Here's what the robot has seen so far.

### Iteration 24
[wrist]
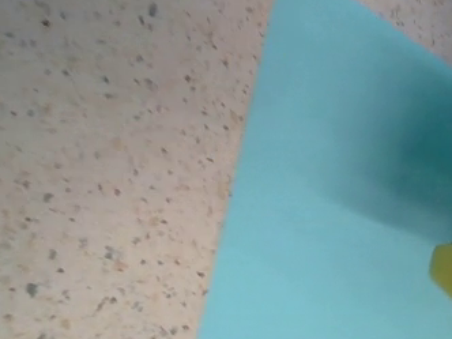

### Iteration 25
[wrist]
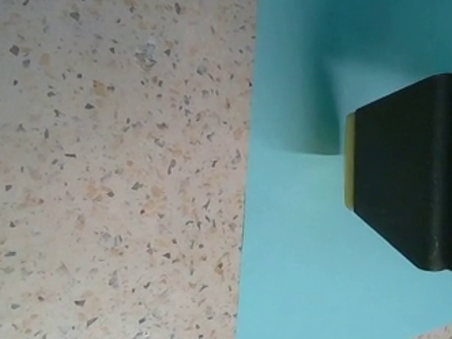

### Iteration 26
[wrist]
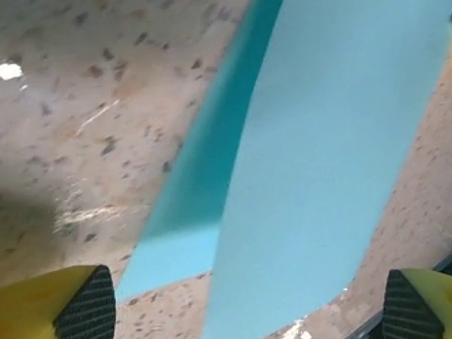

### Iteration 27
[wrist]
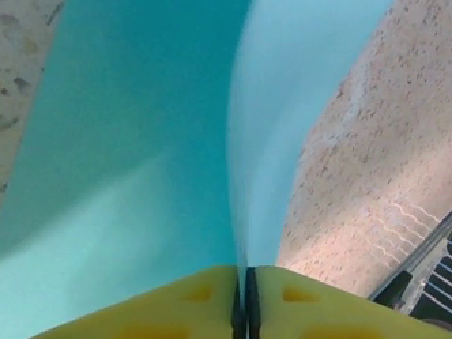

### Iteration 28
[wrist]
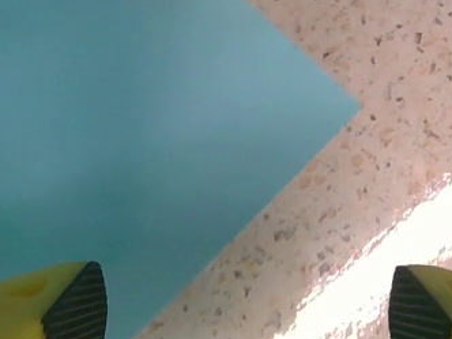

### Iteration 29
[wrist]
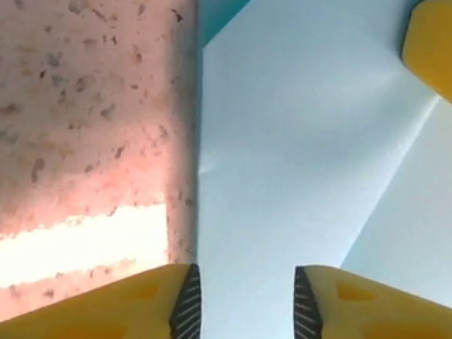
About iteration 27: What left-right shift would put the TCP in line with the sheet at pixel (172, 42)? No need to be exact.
14 mm to the left
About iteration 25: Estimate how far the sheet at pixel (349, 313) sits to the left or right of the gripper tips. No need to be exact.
46 mm to the right
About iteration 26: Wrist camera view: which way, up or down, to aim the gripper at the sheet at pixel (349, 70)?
Up
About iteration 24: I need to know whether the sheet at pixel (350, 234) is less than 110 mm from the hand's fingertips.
Nope
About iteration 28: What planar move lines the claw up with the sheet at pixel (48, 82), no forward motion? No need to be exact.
51 mm to the left / 14 mm up
